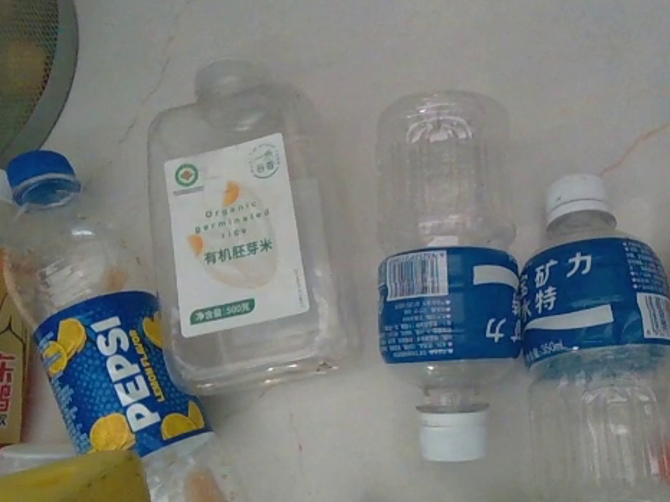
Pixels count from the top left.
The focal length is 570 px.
### Holding the gripper in place, would the pepsi bottle located at 104,381 need a rightward shift to come in line with it?
Yep.

### i want the pepsi bottle located at 104,381 where the flat white-labelled bottle located at 240,236 is. how far left/right, up/down and forward/back in camera terms? (Unit: m)
0.057 m right; 0.064 m up; 0.011 m forward.

